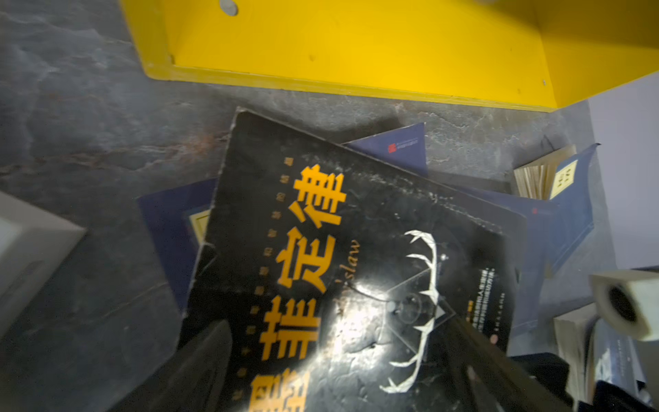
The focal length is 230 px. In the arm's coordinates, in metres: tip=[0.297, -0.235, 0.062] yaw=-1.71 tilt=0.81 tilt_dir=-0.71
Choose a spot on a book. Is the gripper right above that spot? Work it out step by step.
Book: pixel (342, 246)
Where the gripper would land: (310, 323)
Gap right in the picture: about 0.014 m
Gap up in the picture: about 0.034 m
Picture right, in the arm's axes = (cos(yaw), sin(yaw)) = (cos(-1.71), sin(-1.71)) = (-0.139, -0.990)
Picture up, in the arm's axes = (-sin(yaw), cos(yaw)) = (0.990, -0.139)
Move = gap right * picture right + gap up * picture up = 0.014 * (-0.139, -0.990) + 0.034 * (0.990, -0.139) = (0.032, -0.019) m
New position = tip + move = (0.297, -0.235) + (0.032, -0.019) = (0.329, -0.254) m
Length of the move = sqrt(0.032^2 + (-0.019)^2) = 0.037 m
Lined up (within 0.02 m)? 0.037 >= 0.02, so no
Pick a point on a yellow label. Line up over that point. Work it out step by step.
Yellow label: pixel (564, 179)
Where the gripper would land: (310, 323)
Gap right in the picture: about 0.347 m
Gap up in the picture: about 0.114 m
Picture right, in the arm's axes = (cos(yaw), sin(yaw)) = (cos(-1.71), sin(-1.71)) = (-0.139, -0.990)
Picture up, in the arm's axes = (-sin(yaw), cos(yaw)) = (0.990, -0.139)
Move = gap right * picture right + gap up * picture up = 0.347 * (-0.139, -0.990) + 0.114 * (0.990, -0.139) = (0.065, -0.359) m
New position = tip + move = (0.297, -0.235) + (0.065, -0.359) = (0.362, -0.594) m
Length of the move = sqrt(0.065^2 + (-0.359)^2) = 0.365 m
Lined up before moving (within 0.02 m)? 0.365 >= 0.02, so no
